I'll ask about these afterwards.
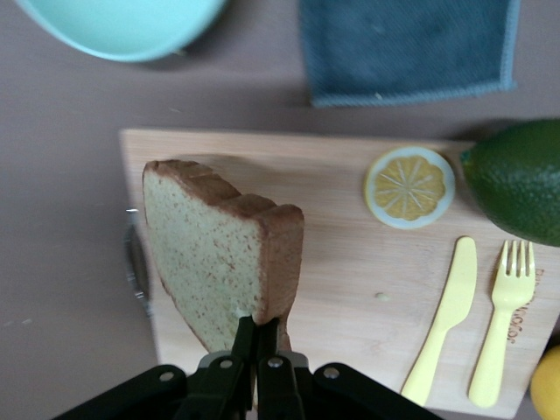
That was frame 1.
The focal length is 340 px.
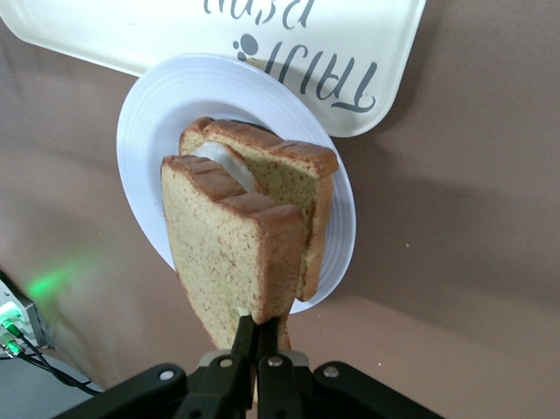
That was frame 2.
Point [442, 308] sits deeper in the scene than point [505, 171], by 5.9 cm.
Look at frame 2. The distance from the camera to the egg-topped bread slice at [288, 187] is 21.0 cm.
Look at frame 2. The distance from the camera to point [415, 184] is 22.4 cm.
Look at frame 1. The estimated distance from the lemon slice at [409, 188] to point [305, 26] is 12.3 cm.
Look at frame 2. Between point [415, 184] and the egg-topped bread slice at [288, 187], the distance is 8.5 cm.
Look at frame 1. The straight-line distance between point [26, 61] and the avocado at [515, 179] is 32.4 cm.
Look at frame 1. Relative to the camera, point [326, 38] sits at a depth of 20.7 cm.
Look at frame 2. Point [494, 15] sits 16.9 cm from the camera.
